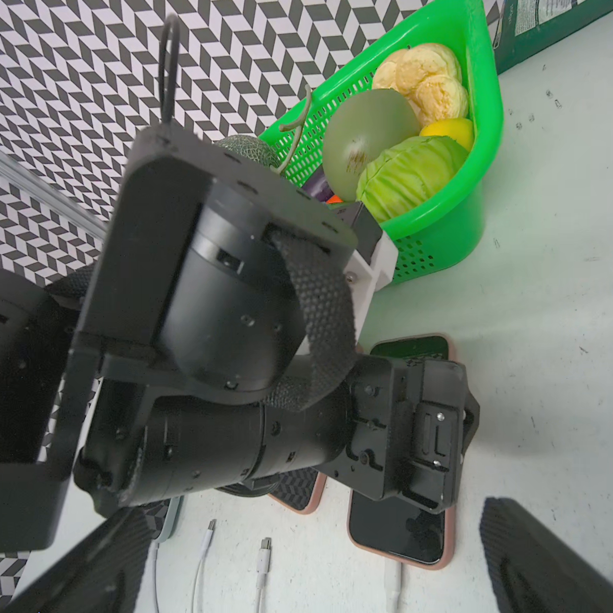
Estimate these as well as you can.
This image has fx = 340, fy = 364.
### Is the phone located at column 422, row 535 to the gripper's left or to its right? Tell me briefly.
Confirmed: right.

